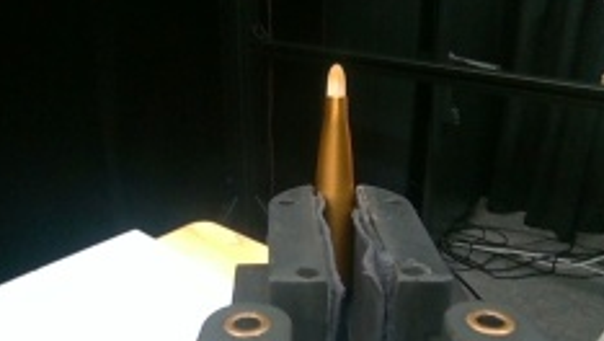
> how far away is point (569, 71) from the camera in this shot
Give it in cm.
189.1 cm
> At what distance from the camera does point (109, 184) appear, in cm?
126.8 cm
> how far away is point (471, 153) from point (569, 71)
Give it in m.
0.409 m
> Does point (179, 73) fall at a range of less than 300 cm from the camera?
Yes
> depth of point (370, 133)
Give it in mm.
1643 mm
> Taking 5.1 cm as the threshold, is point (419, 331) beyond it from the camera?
Yes
